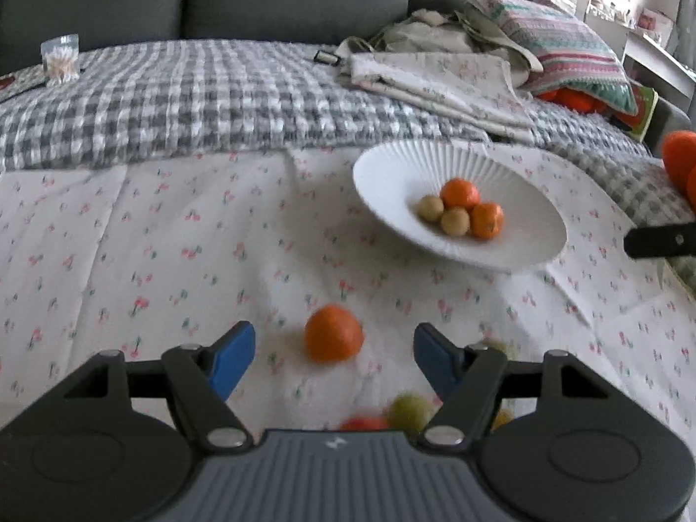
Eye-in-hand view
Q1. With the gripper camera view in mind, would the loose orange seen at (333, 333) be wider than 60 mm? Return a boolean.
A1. False

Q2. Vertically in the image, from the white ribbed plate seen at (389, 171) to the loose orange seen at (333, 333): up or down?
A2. Down

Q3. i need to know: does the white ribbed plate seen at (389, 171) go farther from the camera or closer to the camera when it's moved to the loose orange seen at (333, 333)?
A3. Closer

